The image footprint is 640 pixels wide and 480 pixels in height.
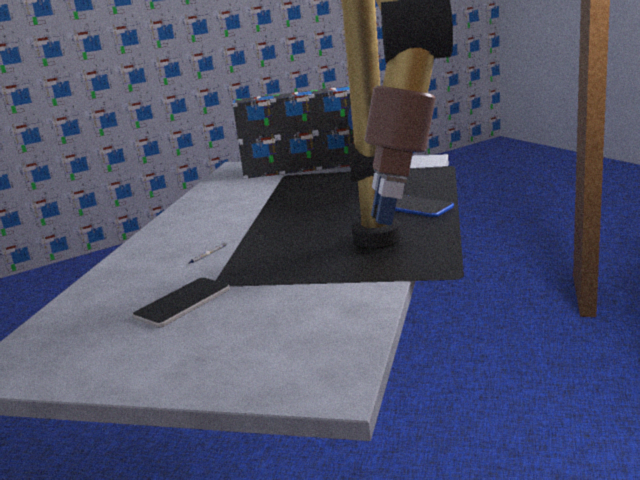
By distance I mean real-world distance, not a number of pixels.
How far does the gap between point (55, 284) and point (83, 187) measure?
589 millimetres

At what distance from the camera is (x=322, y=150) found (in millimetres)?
1858

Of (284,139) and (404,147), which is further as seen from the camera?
(284,139)

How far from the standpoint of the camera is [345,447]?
7.489ft

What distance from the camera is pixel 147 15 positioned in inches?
155.70

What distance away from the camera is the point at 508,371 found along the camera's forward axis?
2583 mm

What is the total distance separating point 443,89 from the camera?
5.172 meters

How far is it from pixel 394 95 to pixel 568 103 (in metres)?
4.493

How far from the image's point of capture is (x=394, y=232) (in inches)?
53.05

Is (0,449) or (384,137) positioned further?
(0,449)

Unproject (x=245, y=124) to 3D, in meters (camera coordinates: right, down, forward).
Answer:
(-0.188, -0.291, 1.820)

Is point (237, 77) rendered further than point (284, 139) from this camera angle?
Yes

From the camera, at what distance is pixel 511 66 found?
5293mm

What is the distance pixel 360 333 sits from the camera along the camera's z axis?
105.8cm

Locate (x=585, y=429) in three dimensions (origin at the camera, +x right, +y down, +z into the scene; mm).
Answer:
(824, 588, 2243)

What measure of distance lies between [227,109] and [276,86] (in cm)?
35.6

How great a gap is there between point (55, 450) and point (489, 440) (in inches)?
56.17
